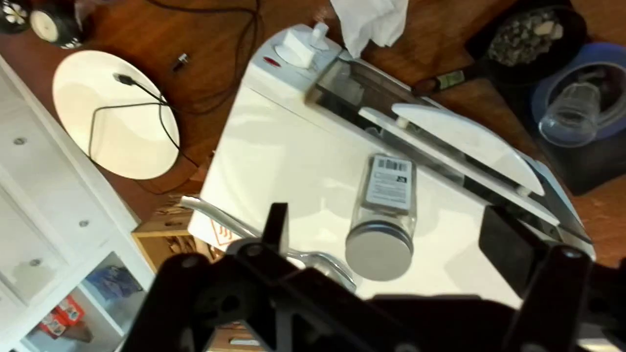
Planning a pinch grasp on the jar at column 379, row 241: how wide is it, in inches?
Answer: 1.7 in
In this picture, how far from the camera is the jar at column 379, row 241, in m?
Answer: 0.223 m
